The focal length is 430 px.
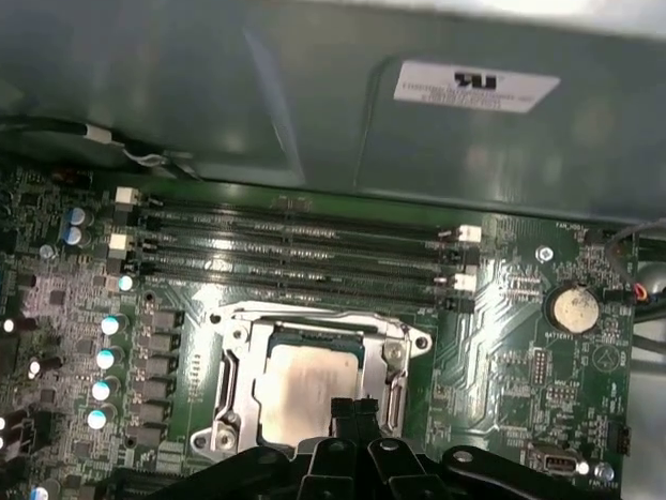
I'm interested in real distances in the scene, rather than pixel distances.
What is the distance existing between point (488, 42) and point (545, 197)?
4.60 inches

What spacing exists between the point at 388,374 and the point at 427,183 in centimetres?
8.3

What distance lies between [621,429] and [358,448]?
0.142 meters

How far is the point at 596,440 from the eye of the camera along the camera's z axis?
7.46 inches

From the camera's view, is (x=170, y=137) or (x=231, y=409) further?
(x=231, y=409)

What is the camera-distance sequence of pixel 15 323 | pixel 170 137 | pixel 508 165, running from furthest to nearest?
1. pixel 15 323
2. pixel 170 137
3. pixel 508 165

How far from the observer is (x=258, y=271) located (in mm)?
193

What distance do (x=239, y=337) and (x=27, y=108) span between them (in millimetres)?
115

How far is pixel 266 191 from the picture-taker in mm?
196

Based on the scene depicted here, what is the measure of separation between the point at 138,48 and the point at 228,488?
0.326ft

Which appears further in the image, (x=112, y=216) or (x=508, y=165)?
(x=112, y=216)

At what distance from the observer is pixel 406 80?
0.287ft

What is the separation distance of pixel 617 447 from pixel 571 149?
15.0 cm

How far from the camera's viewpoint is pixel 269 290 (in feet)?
0.632

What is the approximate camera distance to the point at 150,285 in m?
0.194

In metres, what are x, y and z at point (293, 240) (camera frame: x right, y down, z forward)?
(-0.018, -0.004, 0.193)

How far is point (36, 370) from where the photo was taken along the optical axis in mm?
179

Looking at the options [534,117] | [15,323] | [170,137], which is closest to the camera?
[534,117]

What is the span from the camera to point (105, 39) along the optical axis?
0.088m

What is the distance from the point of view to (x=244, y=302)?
0.632 ft

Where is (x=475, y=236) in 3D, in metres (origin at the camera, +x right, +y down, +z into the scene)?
(0.060, -0.006, 0.179)

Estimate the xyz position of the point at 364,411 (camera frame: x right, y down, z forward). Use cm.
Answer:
(1.1, 5.5, 14.3)

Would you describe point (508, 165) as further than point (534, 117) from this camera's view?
Yes
